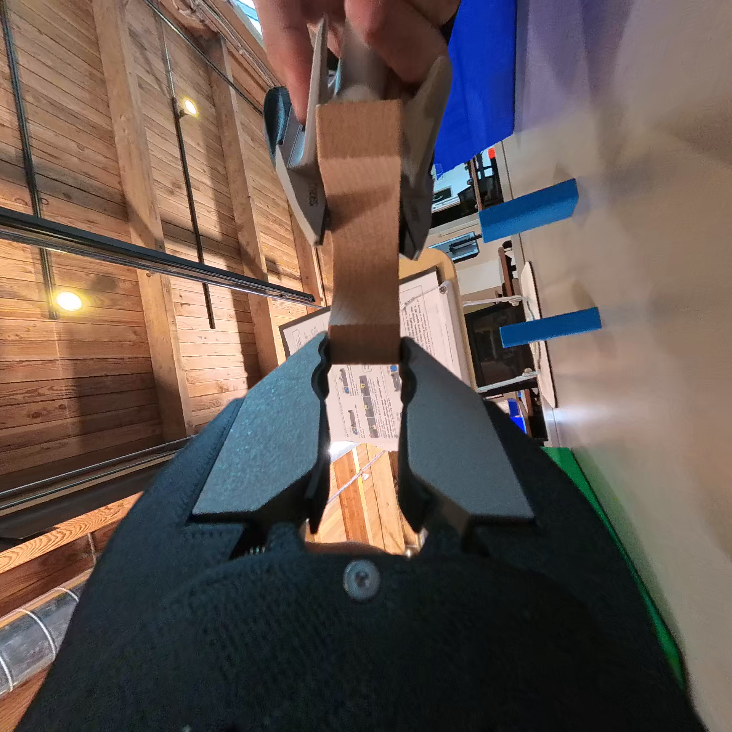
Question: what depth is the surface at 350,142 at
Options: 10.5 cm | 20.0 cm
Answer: 10.5 cm

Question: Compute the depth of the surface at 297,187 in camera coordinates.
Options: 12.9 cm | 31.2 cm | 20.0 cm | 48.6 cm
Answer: 12.9 cm

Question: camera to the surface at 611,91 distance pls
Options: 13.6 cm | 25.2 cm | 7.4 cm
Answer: 13.6 cm

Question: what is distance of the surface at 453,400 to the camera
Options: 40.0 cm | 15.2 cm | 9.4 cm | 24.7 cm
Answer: 9.4 cm

